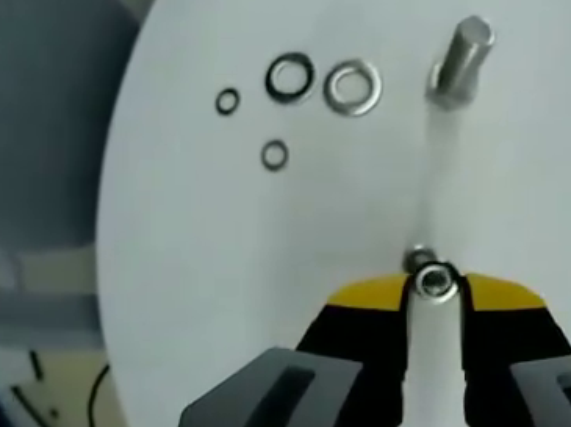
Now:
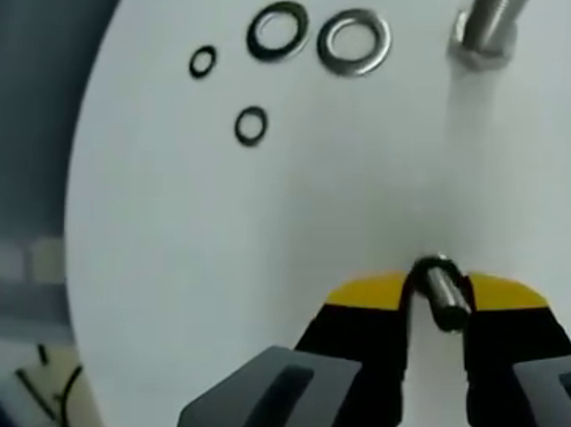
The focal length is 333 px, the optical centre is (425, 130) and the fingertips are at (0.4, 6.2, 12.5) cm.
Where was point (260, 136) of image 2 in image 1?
[282, 164]
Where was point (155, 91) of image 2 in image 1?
[184, 125]
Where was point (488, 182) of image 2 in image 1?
[461, 196]
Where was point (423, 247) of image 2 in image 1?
[420, 251]
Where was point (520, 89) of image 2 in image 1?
[492, 117]
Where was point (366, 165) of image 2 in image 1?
[366, 185]
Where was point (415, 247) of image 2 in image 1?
[411, 252]
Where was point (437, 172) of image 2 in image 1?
[420, 190]
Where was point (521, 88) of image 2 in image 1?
[493, 115]
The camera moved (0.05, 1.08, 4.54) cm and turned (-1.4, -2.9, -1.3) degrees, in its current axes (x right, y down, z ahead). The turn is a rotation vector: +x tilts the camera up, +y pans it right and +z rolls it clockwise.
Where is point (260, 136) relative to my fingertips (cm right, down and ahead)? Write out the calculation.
In image 1: (282, 164)
Lens distortion: large, but it has little effect on this depth
With the camera's turn undone = (282, 164) rotated by (1.4, 2.9, 1.3) degrees = (301, 152)
Parallax in x = 301 − 260 = 41 px
Pixels from centre = 301 − 425 = -124 px
Depth = (focal length × move right − pixels from centre × move ahead) / parallax = (333 × 0.05 − (-124) × 4.54) / 41 = (16.65 − (-562.96)) / 41 = 579.61 / 41 = 14.1 cm
Right of the camera ≈ -7.6 cm
Down from the camera ≈ 0.3 cm
From the fingertips = (right, down, depth) − fingertips = (-7.6, 0.3, 14.1) − (0.4, 6.2, 12.5) = (-8.0, -5.9, 1.6) cm
Would closing now pinch that exact spot? no
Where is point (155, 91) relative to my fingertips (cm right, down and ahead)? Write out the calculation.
In image 1: (184, 125)
Lens distortion: too large to triangulate
Depth ≈ 13.9 cm
Right of the camera ≈ -15.0 cm
Down from the camera ≈ -2.2 cm
From the fingertips = (right, down, depth) − fingertips = (-15.0, -2.2, 13.9) − (0.4, 6.2, 12.5) = (-15.4, -8.4, 1.4) cm
Would closing now pinch that exact spot? no
